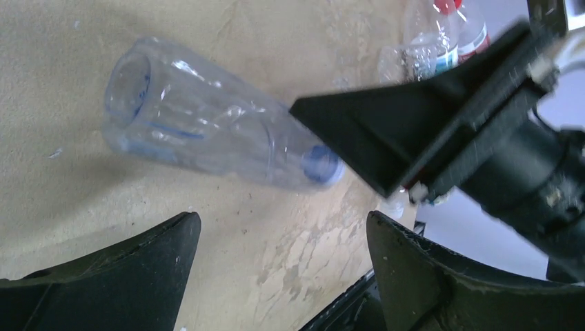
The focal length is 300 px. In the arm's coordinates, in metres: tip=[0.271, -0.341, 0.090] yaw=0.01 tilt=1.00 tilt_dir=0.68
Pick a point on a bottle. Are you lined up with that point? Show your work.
Bottle: at (207, 124)
Spot straight below the gripper: (191, 182)
Error right in the picture ≈ 0.014 m
Error up in the picture ≈ 0.037 m
Picture right, in the arm's axes = (cos(yaw), sin(yaw)) = (cos(0.01), sin(0.01)) = (1.000, 0.010)
Picture up, in the arm's axes = (-sin(yaw), cos(yaw)) = (-0.010, 1.000)
Move = error right × picture right + error up × picture up = 0.014 × (1.000, 0.010) + 0.037 × (-0.010, 1.000) = (0.014, 0.037) m
Target = tip + move = (0.271, -0.341) + (0.014, 0.037) = (0.285, -0.304) m
Distance to move = √(0.014² + 0.037²) = 0.040 m
Lined up (within 0.02 m)? 0.040 ≥ 0.02, so no
